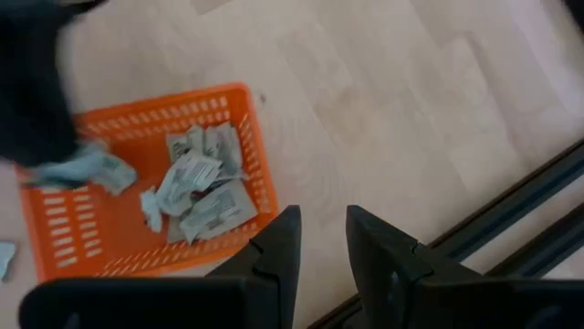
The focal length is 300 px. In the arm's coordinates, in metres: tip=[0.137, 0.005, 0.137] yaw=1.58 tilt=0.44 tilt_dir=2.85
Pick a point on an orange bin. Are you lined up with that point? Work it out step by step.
Orange bin: pixel (94, 240)
Going straight down, the gripper lands at: (281, 197)
Error right in the picture ≈ -0.147 m
Error up in the picture ≈ -0.032 m
Picture right, in the arm's axes = (cos(yaw), sin(yaw)) = (cos(1.58), sin(1.58)) = (-0.009, 1.000)
Picture up, in the arm's axes = (-sin(yaw), cos(yaw)) = (-1.000, -0.009)
Move = error right × picture right + error up × picture up = -0.147 × (-0.009, 1.000) + (-0.032) × (-1.000, -0.009) = (0.033, -0.147) m
Target = tip + move = (0.137, 0.005) + (0.033, -0.147) = (0.170, -0.142) m
Distance to move = √(0.033² + (-0.147)²) = 0.151 m
Lined up (within 0.02 m)? 0.151 ≥ 0.02, so no
